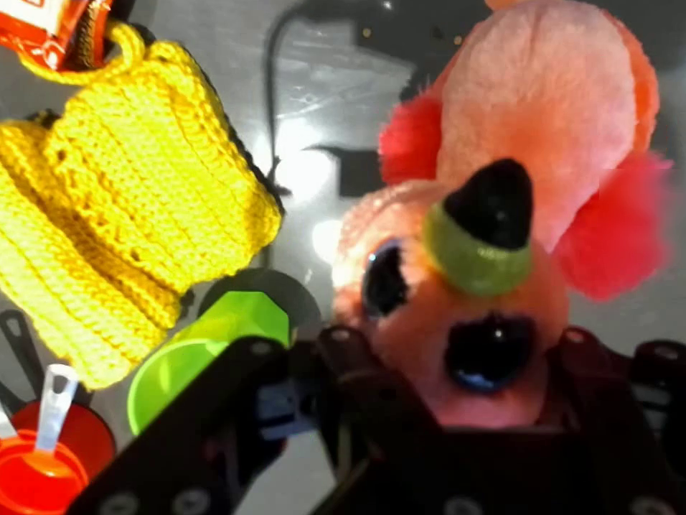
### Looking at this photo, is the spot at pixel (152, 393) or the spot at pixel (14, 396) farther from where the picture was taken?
The spot at pixel (14, 396) is farther.

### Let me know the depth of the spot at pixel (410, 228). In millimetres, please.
Looks like 132 mm.

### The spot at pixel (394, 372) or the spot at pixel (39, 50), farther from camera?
It would be the spot at pixel (39, 50).

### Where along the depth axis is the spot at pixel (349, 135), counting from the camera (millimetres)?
351 mm.

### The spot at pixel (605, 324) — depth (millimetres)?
Maybe 386 mm.

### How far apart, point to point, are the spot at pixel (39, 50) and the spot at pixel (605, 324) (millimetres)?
The distance is about 414 mm.

